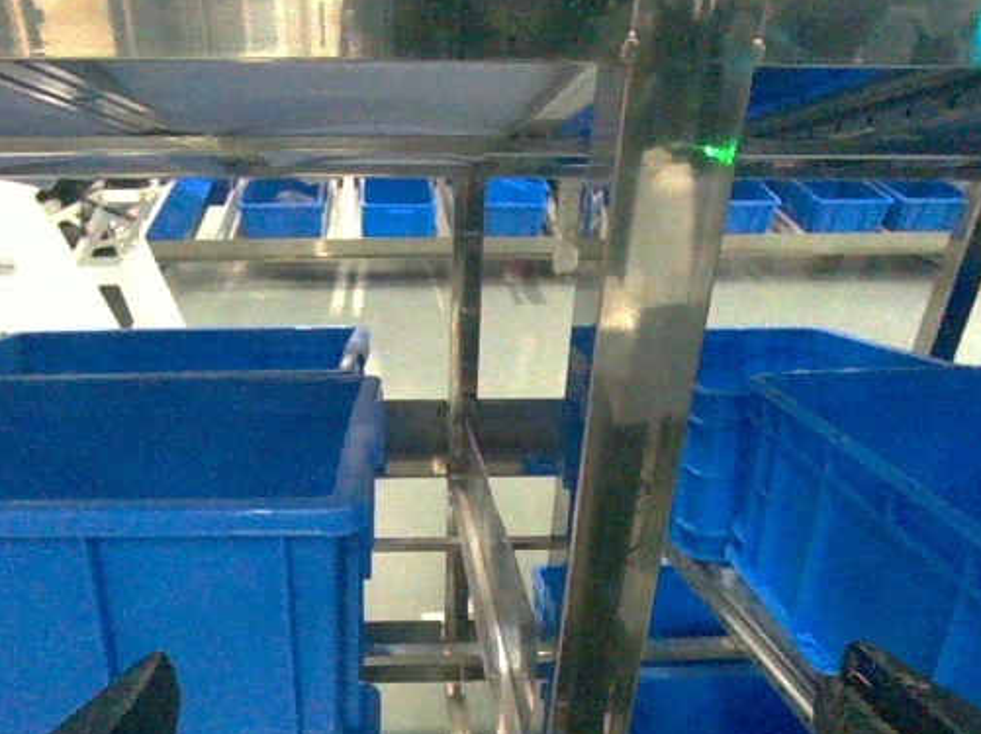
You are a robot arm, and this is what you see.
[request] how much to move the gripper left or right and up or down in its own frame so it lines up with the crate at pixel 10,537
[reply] You'd move 217 millimeters left and 149 millimeters down.
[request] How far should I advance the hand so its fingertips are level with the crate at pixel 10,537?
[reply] 245 millimeters.
